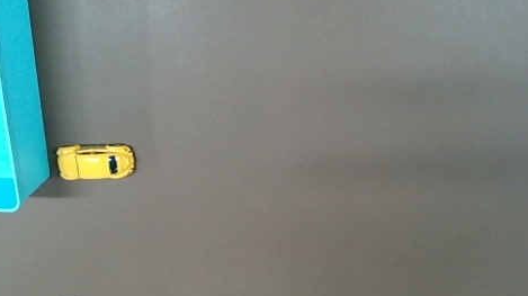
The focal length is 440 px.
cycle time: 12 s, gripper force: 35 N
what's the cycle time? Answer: The cycle time is 12 s.
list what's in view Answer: yellow toy car, blue bin, grey-brown surface
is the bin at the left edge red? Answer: no, it's blue
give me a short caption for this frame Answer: A small yellow toy car sits beside a blue bin on a plain dark surface.
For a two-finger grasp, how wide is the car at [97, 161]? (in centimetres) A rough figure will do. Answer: 5 cm
